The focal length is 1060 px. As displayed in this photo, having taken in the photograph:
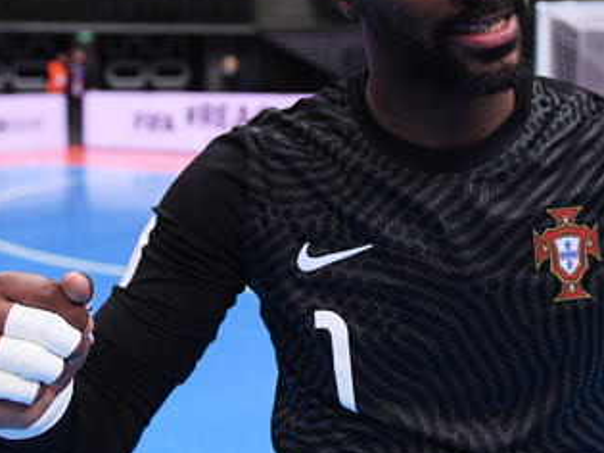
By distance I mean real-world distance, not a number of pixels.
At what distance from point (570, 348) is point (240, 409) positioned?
396 centimetres

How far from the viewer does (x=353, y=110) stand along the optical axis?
5.42 ft

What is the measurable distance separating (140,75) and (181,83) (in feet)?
3.20

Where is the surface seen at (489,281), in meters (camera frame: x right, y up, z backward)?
(0.27, -0.08, -1.48)

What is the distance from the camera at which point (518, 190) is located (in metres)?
1.52

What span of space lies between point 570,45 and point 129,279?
12683mm

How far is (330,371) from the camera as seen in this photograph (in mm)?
1530

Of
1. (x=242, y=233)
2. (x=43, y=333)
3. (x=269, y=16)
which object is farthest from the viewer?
(x=269, y=16)

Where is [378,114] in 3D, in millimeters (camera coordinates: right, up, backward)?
(119, 174, -1624)

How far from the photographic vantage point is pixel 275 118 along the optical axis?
171 centimetres

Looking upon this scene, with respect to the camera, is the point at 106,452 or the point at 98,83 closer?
the point at 106,452

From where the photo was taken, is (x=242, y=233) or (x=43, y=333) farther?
(x=242, y=233)

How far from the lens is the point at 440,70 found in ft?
4.84

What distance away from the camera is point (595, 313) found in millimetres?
1499

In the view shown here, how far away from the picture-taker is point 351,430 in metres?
1.51

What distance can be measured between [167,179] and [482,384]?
13294mm

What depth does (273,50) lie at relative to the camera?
82.1ft

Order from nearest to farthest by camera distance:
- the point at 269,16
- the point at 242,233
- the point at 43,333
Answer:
the point at 43,333 → the point at 242,233 → the point at 269,16

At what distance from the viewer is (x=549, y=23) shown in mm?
13278

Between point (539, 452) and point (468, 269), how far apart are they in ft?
0.90

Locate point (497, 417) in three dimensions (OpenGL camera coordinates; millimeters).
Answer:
(274, -266, -1470)

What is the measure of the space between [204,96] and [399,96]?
16525 millimetres
